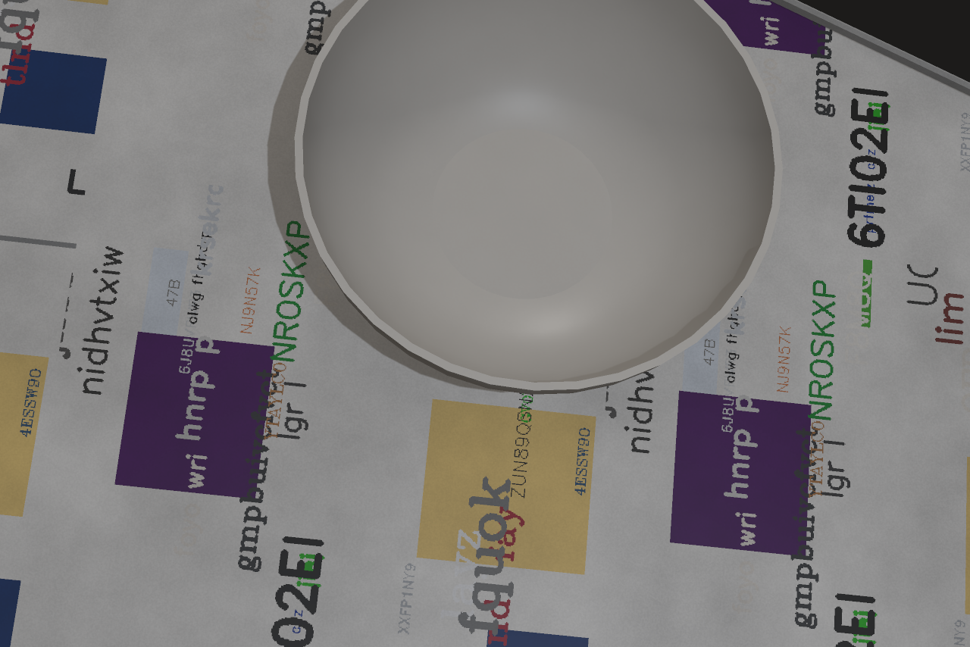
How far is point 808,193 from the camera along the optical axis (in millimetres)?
756

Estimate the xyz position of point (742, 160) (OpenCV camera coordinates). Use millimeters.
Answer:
(101, -64, 708)

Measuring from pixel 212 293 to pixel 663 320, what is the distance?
180 mm

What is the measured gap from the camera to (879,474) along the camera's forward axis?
724 mm

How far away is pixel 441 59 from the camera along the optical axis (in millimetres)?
734

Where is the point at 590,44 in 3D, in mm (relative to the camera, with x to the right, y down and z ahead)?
(43, -114, 738)

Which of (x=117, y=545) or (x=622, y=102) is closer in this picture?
(x=117, y=545)

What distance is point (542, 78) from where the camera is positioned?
29.41 inches

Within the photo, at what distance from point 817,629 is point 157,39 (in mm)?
359

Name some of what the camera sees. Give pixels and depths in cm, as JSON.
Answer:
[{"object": "bowl", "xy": [538, 182], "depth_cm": 74.2}]

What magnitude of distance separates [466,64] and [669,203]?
10.1 cm

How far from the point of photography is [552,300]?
2.388ft

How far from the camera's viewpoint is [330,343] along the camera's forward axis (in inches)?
28.33

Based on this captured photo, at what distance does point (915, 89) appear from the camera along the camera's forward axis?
0.774 metres

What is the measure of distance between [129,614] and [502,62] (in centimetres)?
26.7

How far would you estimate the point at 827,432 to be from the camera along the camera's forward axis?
0.727 meters

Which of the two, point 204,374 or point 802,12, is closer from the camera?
point 204,374
